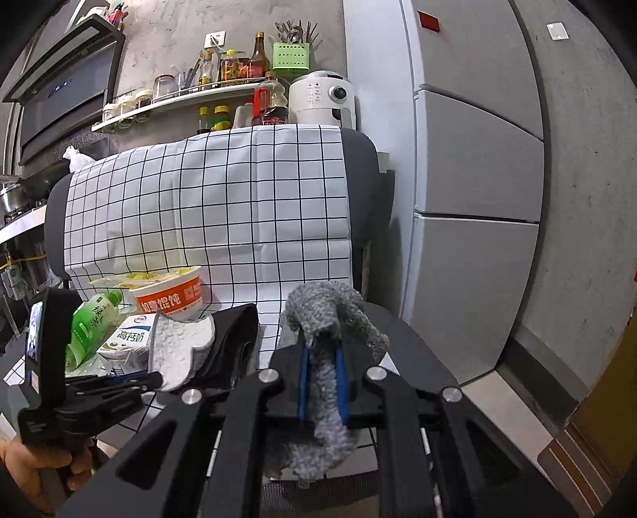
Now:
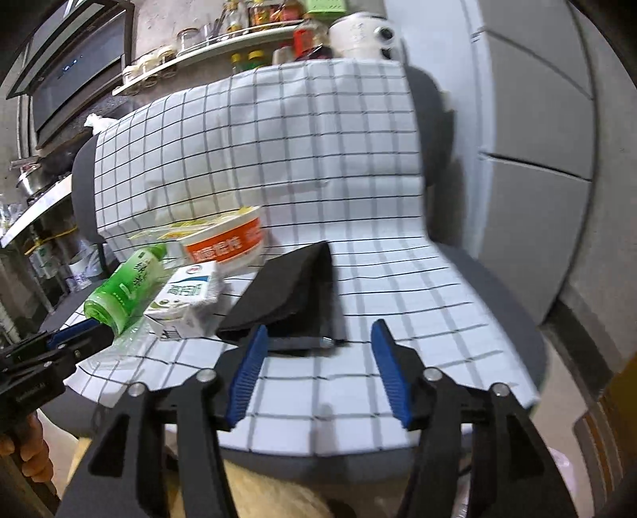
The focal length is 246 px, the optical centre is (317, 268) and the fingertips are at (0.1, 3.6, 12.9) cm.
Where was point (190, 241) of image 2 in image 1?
[139, 294]
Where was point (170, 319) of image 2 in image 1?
[116, 359]
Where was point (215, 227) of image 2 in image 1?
[159, 284]
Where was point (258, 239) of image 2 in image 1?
[196, 297]
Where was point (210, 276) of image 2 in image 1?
[152, 327]
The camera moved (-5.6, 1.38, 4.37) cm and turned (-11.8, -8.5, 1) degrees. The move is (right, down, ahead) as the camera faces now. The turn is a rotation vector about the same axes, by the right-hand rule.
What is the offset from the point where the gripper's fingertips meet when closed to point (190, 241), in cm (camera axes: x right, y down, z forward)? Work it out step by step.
Match in image 1: (139, 294)
Lens distortion: too large to triangulate
Estimated depth ≈ 31.1 cm
Right of the camera ≈ -18.0 cm
Down from the camera ≈ -3.8 cm
From the fingertips = (right, down, depth) − fingertips = (-18.0, -3.8, 31.1) − (0.1, 3.6, 12.9) = (-18.1, -7.4, 18.2) cm
If I closed now, would that point be between the fingertips? no
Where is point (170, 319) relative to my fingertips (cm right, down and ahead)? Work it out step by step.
Match in image 1: (116, 359)
Lens distortion: too large to triangulate
Estimated depth ≈ 21.5 cm
Right of the camera ≈ -15.1 cm
Down from the camera ≈ 5.2 cm
From the fingertips = (right, down, depth) − fingertips = (-15.1, 5.2, 21.5) − (0.1, 3.6, 12.9) = (-15.2, 1.6, 8.6) cm
If I closed now, would that point be between the fingertips? no
